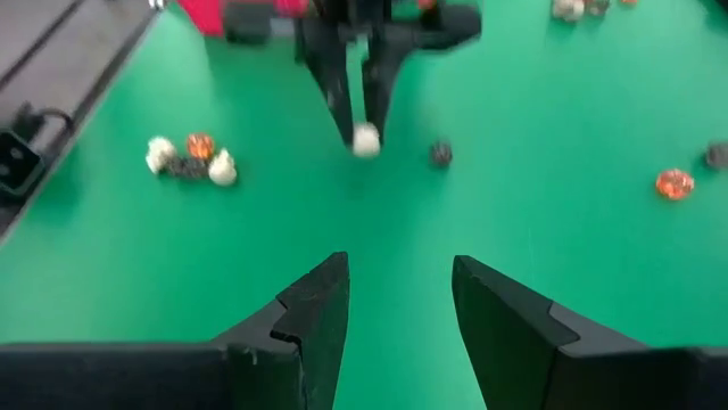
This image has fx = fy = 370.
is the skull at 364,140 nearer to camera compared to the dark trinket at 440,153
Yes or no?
yes
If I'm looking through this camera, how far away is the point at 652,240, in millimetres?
280 millimetres
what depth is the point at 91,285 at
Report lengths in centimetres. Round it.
27 centimetres
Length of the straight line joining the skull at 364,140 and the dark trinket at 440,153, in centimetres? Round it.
8 centimetres
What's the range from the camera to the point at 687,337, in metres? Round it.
0.24 metres
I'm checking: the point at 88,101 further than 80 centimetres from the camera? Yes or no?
no
